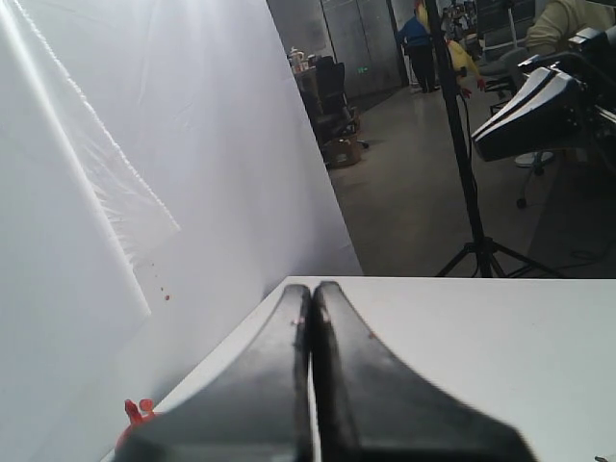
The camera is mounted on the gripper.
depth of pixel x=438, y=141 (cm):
432.8
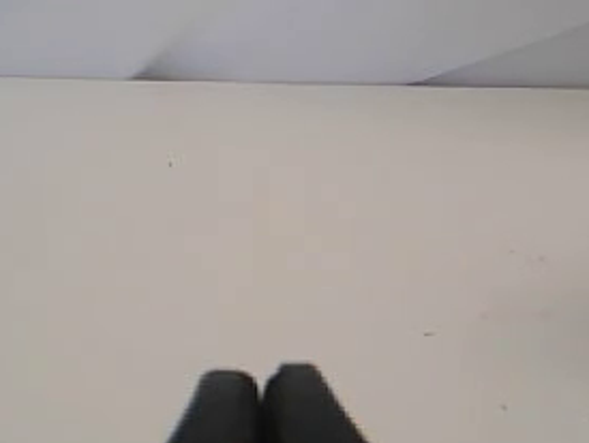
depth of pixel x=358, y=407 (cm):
38.9
